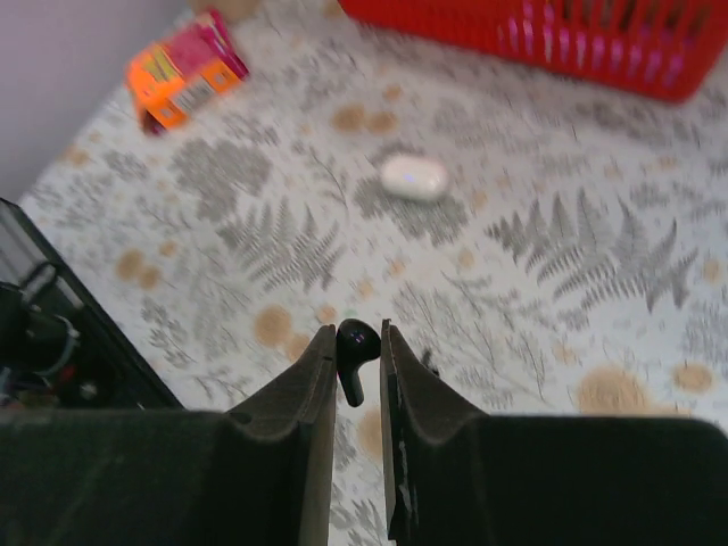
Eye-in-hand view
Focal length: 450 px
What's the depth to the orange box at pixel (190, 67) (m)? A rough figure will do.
0.54 m
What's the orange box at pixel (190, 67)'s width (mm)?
142 mm
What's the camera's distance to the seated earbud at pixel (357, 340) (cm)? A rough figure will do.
14 cm
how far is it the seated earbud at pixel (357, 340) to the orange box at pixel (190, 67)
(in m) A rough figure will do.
0.53 m
